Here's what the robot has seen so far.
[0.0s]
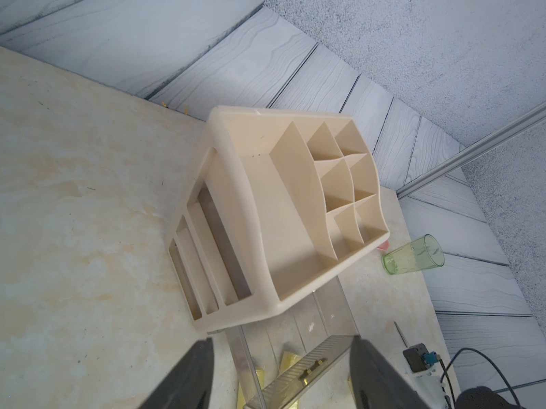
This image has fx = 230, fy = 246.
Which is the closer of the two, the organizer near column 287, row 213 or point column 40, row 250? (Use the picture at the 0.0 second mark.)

organizer near column 287, row 213

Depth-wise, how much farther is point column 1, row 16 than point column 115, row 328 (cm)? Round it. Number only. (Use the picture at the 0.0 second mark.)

7

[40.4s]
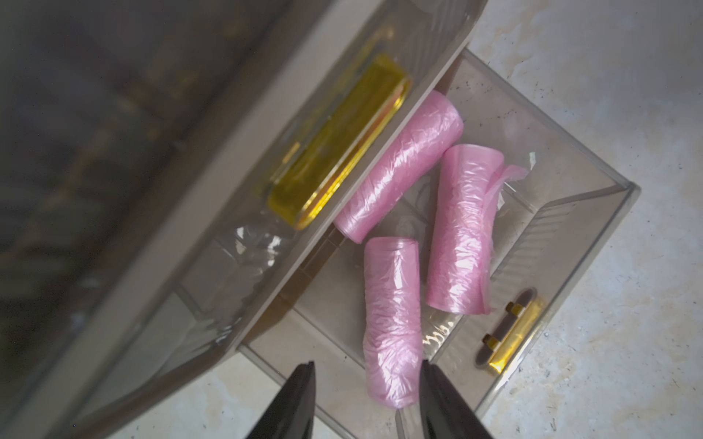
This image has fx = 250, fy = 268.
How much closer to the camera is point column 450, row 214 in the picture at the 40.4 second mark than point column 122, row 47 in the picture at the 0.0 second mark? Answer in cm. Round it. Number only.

28

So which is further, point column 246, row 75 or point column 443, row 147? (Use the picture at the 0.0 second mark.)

point column 443, row 147

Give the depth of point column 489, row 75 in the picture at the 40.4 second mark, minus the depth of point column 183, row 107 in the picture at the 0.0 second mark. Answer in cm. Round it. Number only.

-34

